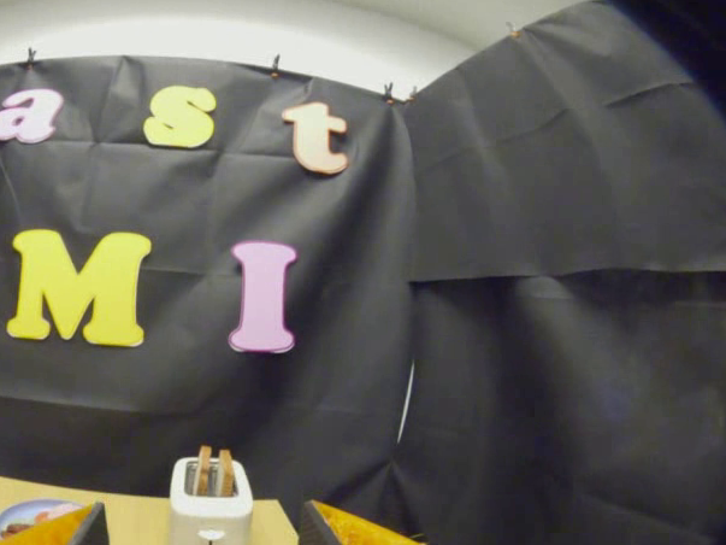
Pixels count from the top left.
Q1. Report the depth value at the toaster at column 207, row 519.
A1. 37.9 centimetres.

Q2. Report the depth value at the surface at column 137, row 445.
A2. 70.2 centimetres.

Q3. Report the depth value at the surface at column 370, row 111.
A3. 125.3 centimetres.

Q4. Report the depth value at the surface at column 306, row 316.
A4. 99.8 centimetres.

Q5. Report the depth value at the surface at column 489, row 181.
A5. 94.7 centimetres.

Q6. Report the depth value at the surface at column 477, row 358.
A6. 91.1 centimetres.

